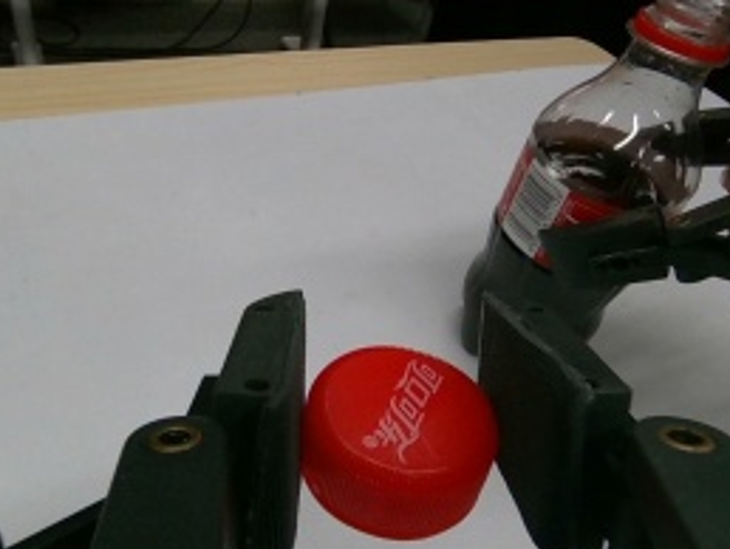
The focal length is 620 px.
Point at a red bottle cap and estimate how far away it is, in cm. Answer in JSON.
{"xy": [400, 440], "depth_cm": 9.0}
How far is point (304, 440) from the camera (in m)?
0.092
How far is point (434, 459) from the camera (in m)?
0.088
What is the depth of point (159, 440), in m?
0.072
